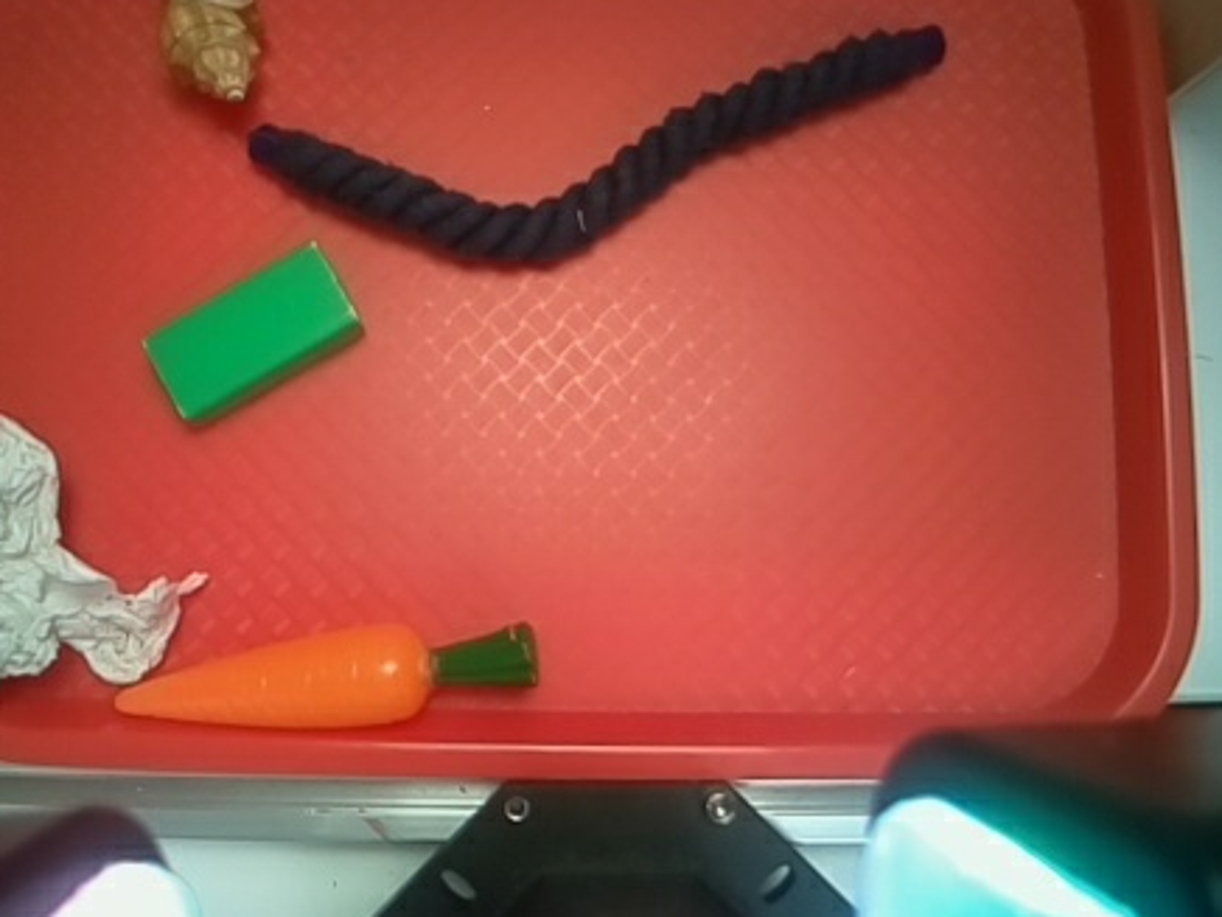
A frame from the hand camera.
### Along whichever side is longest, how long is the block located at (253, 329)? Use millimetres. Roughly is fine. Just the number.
62

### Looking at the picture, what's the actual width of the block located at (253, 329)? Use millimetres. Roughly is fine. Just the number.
32

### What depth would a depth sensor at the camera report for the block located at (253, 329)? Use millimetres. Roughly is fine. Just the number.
281

